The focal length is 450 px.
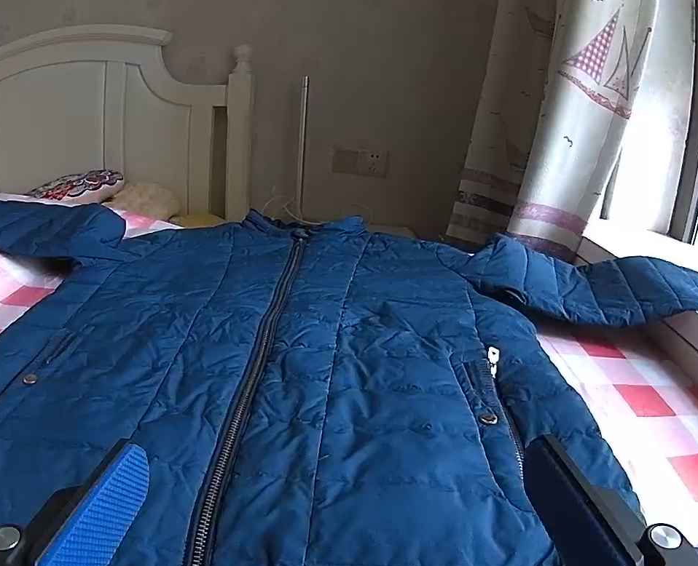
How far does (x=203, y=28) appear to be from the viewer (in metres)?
1.162

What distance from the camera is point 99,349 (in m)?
0.347

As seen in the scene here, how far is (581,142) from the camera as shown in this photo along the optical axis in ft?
1.813

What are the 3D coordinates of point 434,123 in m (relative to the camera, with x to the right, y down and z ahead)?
(0.250, -0.469, 1.243)

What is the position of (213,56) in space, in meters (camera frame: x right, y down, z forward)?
(-0.402, -0.693, 1.194)

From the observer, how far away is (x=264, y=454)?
0.259m

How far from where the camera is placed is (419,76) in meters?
1.194

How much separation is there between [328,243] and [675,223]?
1.122m

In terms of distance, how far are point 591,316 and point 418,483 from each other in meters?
0.356

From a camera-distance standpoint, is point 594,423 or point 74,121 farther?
point 74,121

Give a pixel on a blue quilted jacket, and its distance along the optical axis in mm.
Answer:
(334, 404), 311 mm

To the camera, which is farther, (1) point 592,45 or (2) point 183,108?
(2) point 183,108

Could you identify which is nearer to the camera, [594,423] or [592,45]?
[594,423]

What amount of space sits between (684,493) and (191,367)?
418 millimetres

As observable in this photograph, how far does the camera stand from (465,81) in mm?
1190

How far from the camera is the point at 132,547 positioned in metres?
0.179

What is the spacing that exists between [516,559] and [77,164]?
1584 millimetres

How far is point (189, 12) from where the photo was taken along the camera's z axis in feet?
3.753
